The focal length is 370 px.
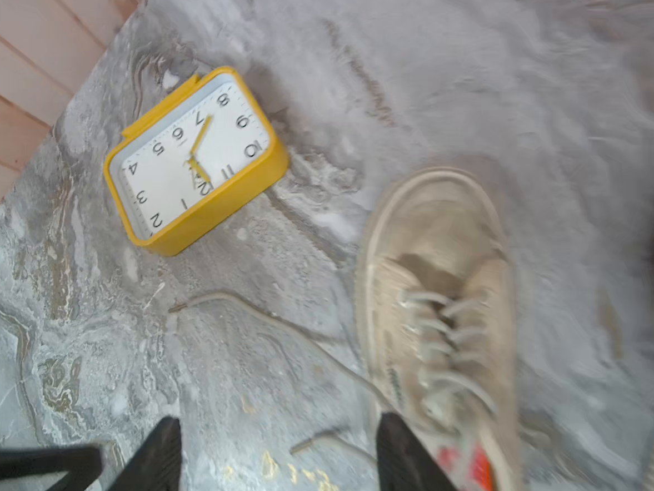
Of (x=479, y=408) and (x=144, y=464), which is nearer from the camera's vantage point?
(x=144, y=464)

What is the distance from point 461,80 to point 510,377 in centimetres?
21.3

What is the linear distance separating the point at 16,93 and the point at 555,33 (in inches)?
20.56

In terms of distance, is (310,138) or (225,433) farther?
(310,138)

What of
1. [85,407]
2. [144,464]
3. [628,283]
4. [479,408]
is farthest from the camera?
[85,407]

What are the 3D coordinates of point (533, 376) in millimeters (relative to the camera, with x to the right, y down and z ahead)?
(133, 79, 269)

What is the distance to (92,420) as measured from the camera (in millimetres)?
311

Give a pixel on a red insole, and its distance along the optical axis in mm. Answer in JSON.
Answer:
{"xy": [477, 474], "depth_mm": 207}

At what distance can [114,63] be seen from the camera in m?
0.385

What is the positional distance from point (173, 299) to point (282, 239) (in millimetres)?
111

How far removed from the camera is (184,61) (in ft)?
1.210

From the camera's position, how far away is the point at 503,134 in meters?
0.301

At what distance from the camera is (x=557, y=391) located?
265 mm

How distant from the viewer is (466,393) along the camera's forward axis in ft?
0.708

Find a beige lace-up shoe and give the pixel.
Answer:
(434, 301)

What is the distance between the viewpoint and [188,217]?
283mm

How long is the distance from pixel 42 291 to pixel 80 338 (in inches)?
2.72

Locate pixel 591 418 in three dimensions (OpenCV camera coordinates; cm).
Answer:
(16.2, 9.9, 26.0)

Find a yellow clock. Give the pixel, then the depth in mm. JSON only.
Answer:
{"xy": [195, 162], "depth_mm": 304}

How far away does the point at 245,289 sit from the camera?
0.311 meters
